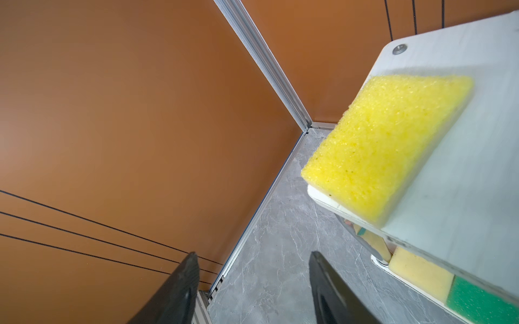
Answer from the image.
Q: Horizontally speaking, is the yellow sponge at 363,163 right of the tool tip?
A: yes
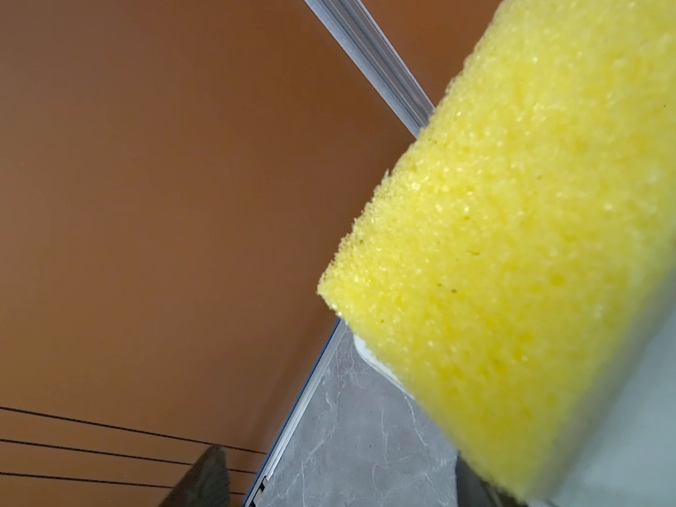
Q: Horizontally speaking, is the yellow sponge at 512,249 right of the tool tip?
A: yes
